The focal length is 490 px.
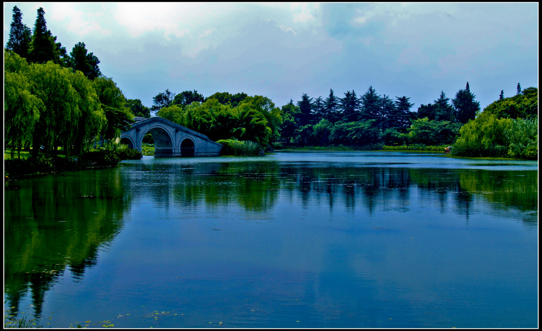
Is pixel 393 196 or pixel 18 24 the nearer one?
pixel 393 196

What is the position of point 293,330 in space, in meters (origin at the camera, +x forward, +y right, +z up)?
(4.70, 0.22, -1.58)

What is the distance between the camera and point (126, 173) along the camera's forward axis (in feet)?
86.9

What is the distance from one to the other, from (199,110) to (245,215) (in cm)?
5912

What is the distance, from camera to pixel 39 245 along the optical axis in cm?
821

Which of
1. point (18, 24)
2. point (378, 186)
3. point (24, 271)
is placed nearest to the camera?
point (24, 271)

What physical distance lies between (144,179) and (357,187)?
10.1m

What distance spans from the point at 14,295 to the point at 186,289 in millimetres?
1987

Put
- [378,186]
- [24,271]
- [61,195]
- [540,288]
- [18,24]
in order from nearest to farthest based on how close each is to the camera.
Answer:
1. [540,288]
2. [24,271]
3. [61,195]
4. [378,186]
5. [18,24]

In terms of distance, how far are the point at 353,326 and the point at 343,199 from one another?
32.5ft

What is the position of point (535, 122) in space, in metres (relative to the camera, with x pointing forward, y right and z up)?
(49.31, 26.60, 4.37)

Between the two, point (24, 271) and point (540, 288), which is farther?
point (24, 271)

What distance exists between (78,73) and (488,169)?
82.4ft

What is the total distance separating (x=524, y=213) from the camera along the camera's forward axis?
1175cm

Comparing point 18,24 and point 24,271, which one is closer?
point 24,271

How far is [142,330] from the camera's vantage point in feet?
15.3

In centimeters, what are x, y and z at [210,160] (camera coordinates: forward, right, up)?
(4647, -570, 45)

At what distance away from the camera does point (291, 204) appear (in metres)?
13.5

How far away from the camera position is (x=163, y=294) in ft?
18.9

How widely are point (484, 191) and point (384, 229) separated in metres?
8.72

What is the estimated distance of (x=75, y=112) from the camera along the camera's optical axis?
82.4 feet

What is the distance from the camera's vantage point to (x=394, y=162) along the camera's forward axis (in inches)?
1629

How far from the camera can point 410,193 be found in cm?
1648
